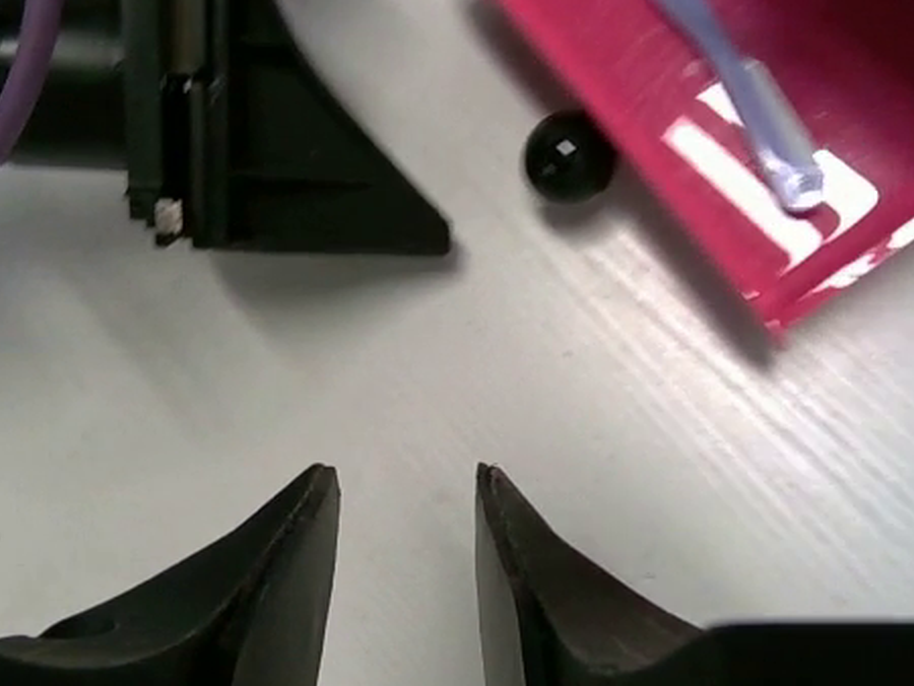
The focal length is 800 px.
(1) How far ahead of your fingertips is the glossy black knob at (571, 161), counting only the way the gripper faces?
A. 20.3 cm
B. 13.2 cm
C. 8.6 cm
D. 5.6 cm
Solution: B
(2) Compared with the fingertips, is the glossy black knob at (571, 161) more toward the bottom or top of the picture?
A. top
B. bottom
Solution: A
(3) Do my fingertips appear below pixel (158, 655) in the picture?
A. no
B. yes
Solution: A
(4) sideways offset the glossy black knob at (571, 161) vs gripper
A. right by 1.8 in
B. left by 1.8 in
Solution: A
